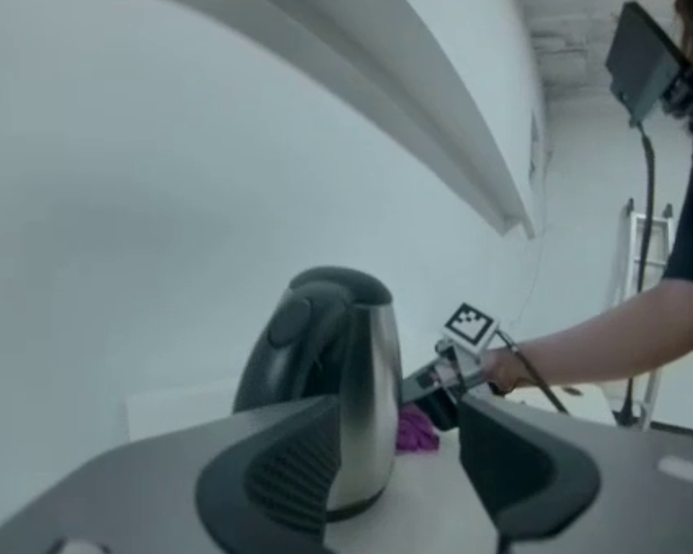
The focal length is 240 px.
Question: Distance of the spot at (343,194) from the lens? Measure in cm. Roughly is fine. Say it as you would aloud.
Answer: Forty-five centimetres

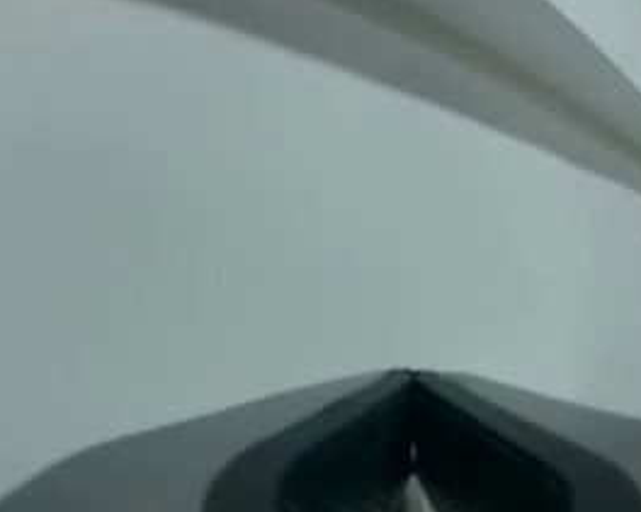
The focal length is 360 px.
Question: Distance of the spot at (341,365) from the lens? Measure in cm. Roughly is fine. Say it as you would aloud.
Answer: Thirty-seven centimetres

